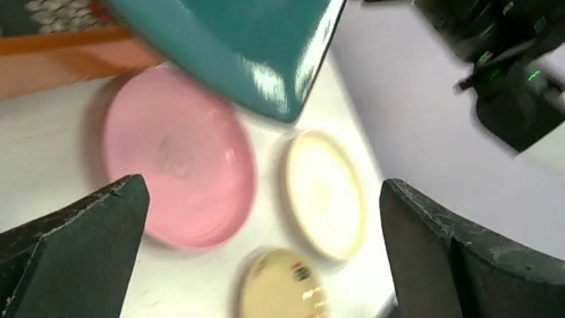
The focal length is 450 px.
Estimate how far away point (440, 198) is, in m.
0.867
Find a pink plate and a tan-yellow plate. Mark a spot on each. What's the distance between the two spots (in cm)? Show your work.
Pink plate: at (170, 132), depth ≈ 49.3 cm
Tan-yellow plate: at (281, 314), depth ≈ 53.5 cm
Difference in the image plane ≈ 25.1 cm
Depth difference = 53.5 − 49.3 = 4.2 cm
Straight-line distance = √(difference in the image plane² + depth difference²) = √(25.1² + 4.2²) = 25.4 cm
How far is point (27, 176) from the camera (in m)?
0.368
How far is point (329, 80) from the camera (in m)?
0.832
